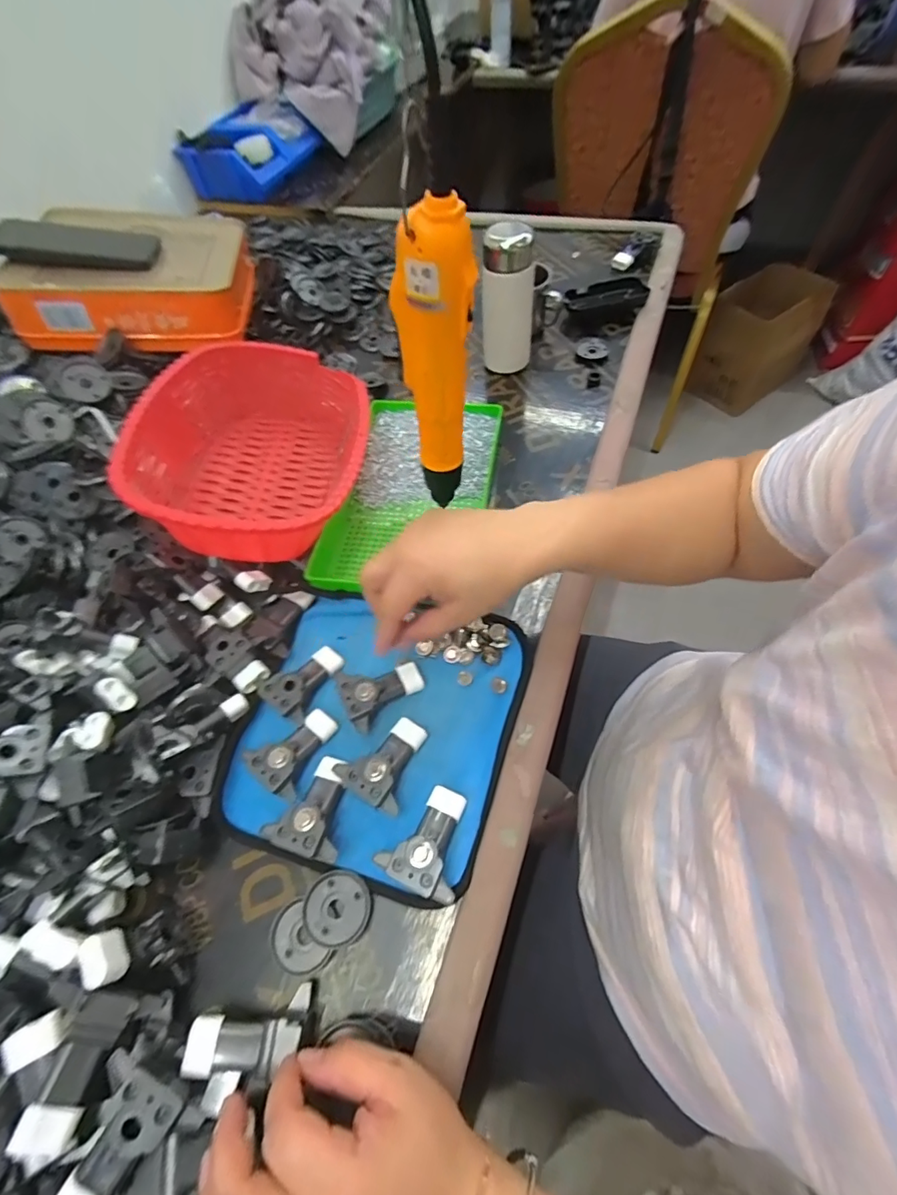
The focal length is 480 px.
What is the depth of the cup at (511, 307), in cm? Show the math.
Opposite edges: (508, 220), (508, 374)
Actual size ≈ 17.8 cm
Size in the image = 374 − 220 = 154 px
Depth = focal length × actual size / size in the image = 480 × 17.8 / 154 = 55.5 cm
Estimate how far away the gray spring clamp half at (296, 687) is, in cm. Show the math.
Opposite edges: (328, 646), (274, 709)
Actual size ≈ 6.8 cm
Size in the image = √((328 − 274)² + (709 − 646)²) = 83 px
Depth = focal length × actual size / size in the image = 480 × 6.8 / 83 = 39.3 cm
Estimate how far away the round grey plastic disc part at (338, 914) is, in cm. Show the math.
Opposite edges: (336, 870), (336, 949)
Actual size ≈ 5.2 cm
Size in the image = 949 − 870 = 79 px
Depth = focal length × actual size / size in the image = 480 × 5.2 / 79 = 31.6 cm
